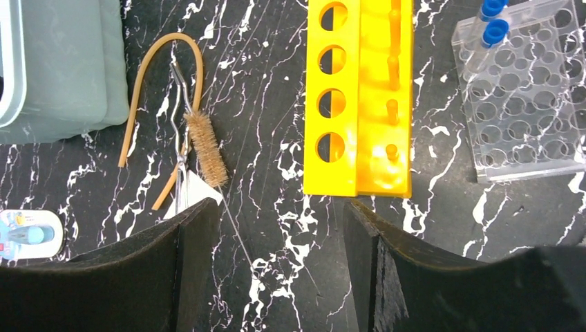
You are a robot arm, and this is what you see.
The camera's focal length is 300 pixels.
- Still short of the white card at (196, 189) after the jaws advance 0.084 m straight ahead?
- Yes.
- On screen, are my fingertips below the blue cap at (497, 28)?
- Yes.
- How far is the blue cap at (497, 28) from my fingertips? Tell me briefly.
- Roughly 0.179 m.
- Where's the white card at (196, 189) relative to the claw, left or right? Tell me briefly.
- Going by the photo, left.
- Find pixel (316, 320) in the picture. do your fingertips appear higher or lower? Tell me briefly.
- In the picture, the fingertips appear higher than pixel (316, 320).
